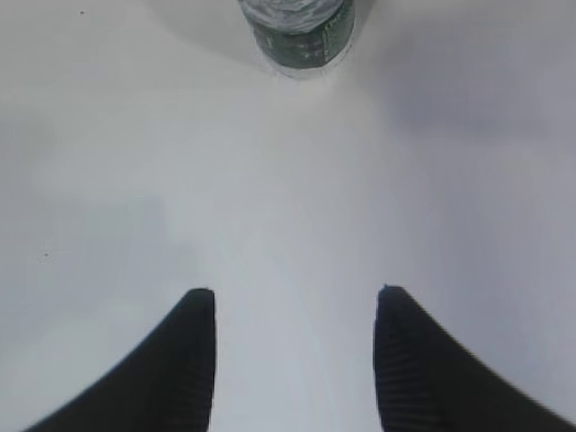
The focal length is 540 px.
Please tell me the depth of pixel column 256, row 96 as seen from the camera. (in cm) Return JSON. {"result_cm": 33.9}
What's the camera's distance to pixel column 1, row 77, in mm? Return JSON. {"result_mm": 364}
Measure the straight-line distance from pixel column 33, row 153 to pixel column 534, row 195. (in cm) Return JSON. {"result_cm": 31.3}
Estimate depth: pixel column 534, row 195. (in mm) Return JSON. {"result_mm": 311}
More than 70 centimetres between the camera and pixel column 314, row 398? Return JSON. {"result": false}
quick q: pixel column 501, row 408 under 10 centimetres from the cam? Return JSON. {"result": true}
